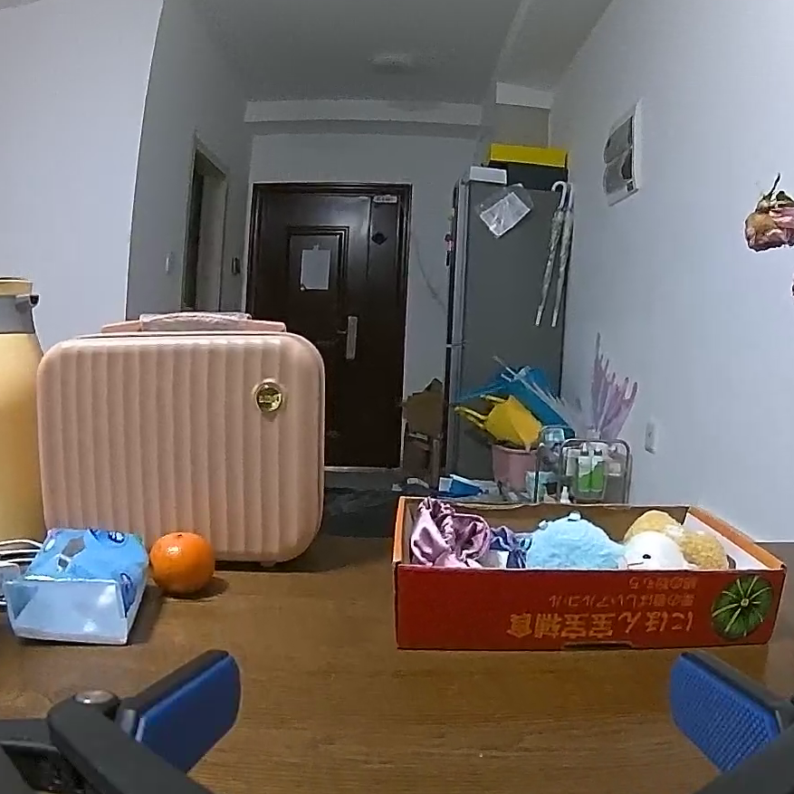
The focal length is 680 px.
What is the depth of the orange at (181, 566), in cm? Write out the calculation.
Actual span ≈ 6.0 cm
Endpoints: (181, 531), (181, 597)
Apparent span = 597 − 531 = 66 px
Distance = focal length × actual span ÷ apparent span = 680 × 6.0 ÷ 66 = 61.8 cm
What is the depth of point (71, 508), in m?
0.618
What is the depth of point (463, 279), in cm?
310.1
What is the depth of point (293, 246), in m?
4.602
